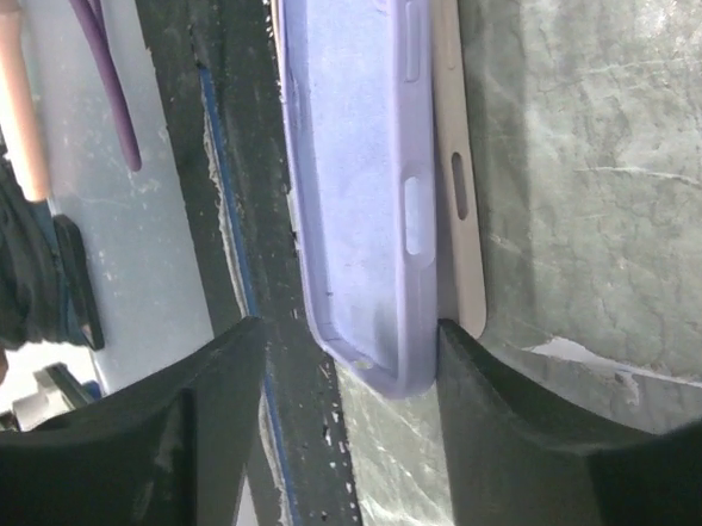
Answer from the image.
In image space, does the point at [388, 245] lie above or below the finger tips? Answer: above
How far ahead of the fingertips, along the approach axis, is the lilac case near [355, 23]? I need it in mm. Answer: ~76 mm
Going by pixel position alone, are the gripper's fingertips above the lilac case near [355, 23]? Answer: no
